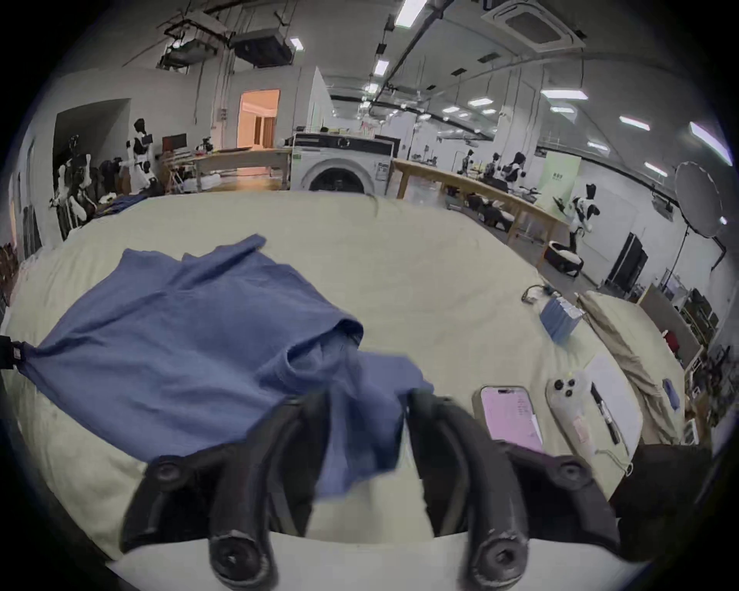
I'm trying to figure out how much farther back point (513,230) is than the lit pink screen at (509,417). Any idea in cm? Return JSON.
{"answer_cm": 192.2}
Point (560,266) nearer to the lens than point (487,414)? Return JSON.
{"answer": false}
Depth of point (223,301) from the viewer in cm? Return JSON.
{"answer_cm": 21.0}
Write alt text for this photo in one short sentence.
A robot gripper holds part of a blue garment on a cloth-covered table in a large workshop.
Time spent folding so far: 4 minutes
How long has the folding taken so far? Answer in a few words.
4 minutes
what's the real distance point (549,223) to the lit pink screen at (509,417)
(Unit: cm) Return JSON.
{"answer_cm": 200.8}
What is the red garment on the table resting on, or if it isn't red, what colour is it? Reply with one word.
Blue
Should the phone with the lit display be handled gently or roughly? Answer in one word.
Gently
